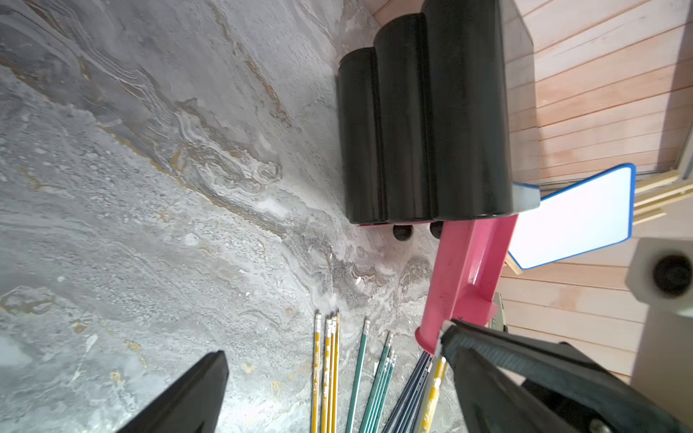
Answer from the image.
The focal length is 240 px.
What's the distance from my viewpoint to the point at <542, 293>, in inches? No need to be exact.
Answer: 28 in
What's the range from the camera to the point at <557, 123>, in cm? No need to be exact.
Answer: 54 cm
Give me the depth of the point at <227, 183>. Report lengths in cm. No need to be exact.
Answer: 23 cm
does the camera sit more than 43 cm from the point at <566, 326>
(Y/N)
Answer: Y
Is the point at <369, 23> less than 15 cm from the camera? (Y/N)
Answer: N
